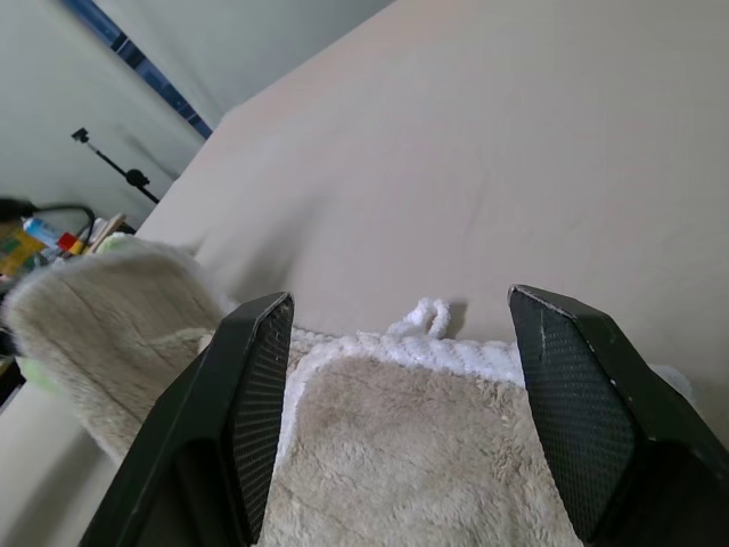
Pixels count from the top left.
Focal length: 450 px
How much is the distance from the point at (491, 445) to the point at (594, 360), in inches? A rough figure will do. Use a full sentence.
Measured point to point, the point at (491, 445) and the point at (594, 360) are 3 inches apart.

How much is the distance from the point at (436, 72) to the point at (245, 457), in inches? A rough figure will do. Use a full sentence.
Measured point to point, the point at (436, 72) and the point at (245, 457) are 14 inches apart.

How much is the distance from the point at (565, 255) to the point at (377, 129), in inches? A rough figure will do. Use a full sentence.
Measured point to point, the point at (565, 255) and the point at (377, 129) are 9 inches apart.

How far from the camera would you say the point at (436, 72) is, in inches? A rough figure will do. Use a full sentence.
The point at (436, 72) is at a depth of 14 inches.

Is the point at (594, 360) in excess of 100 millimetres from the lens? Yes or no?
No

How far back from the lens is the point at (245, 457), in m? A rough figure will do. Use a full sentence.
From the viewpoint of this photo, the point at (245, 457) is 0.06 metres away.

